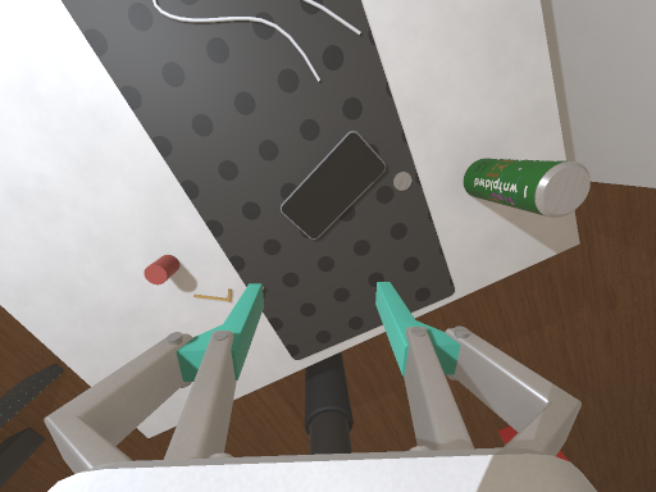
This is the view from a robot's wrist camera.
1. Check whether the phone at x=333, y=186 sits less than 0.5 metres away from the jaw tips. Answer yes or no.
Yes.
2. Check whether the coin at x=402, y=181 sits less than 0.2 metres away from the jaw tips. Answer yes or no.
No.
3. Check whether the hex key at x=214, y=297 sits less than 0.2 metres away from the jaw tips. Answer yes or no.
No.
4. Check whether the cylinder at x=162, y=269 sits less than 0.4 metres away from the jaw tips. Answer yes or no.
Yes.
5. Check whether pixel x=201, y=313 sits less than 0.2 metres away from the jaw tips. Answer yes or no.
No.
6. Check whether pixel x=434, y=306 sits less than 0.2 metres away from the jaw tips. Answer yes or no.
No.
